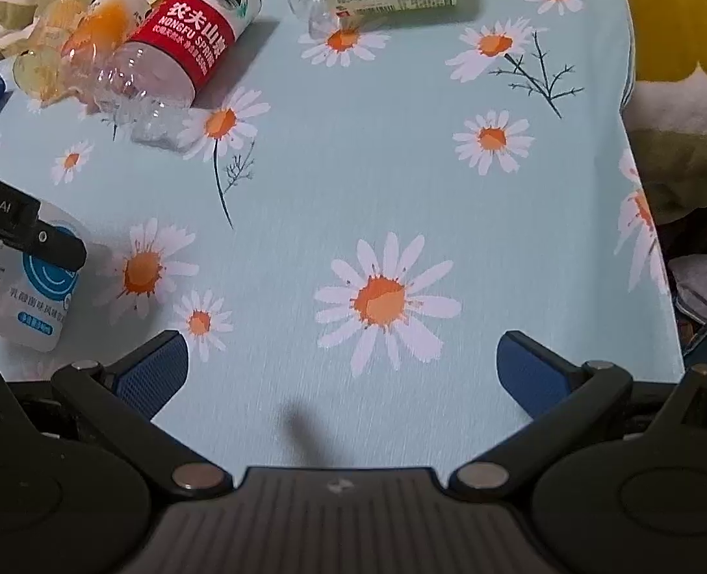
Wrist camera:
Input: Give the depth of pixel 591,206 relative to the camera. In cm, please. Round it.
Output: About 21 centimeters.
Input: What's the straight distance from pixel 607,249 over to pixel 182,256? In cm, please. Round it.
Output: About 21 centimeters.
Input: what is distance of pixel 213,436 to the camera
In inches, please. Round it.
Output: About 8 inches.
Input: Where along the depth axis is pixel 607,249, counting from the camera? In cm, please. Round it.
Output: About 17 centimeters.
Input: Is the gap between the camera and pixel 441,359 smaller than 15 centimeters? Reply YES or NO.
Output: NO.
